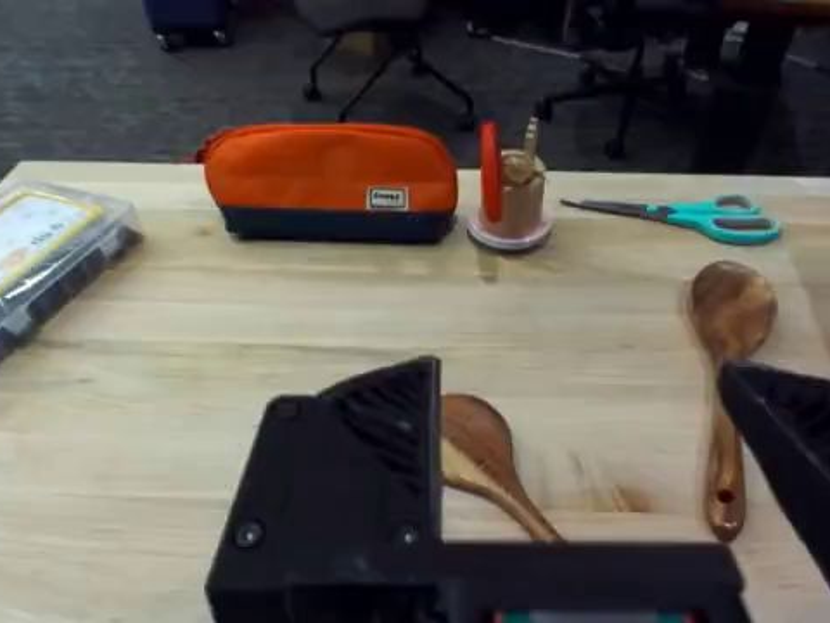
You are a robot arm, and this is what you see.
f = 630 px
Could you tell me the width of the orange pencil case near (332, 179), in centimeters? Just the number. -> 10.7
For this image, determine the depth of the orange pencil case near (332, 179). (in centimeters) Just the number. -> 57.5
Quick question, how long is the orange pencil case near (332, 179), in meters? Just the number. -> 0.234
